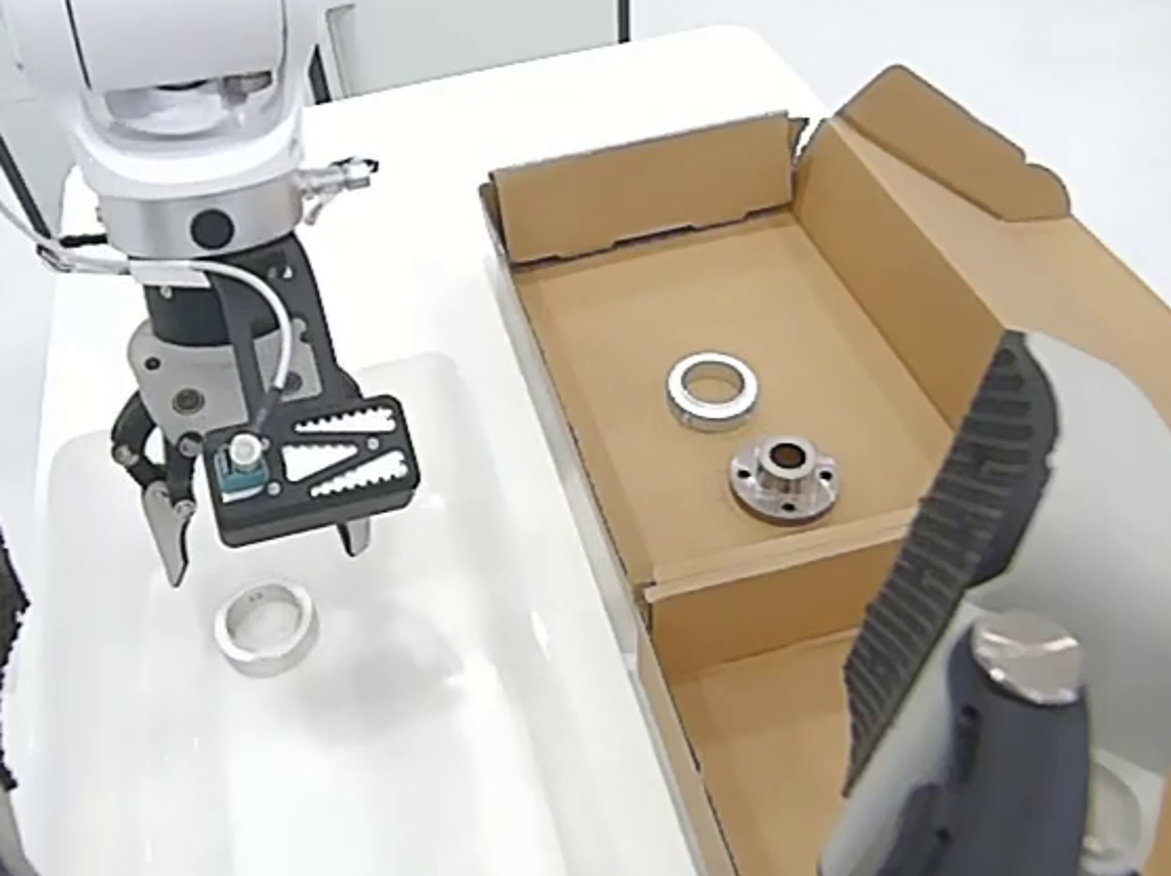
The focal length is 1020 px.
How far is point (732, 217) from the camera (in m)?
0.691
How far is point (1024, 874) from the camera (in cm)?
6.7
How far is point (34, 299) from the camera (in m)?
1.788
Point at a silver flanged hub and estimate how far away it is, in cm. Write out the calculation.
Location: (785, 482)
Edges: (730, 478), (837, 478)
Apparent size = 837 - 730 = 107 px
Real size ~ 5.6 cm
Depth = focal length * real size / apparent size = 1020 * 5.6 / 107 = 53.4 cm
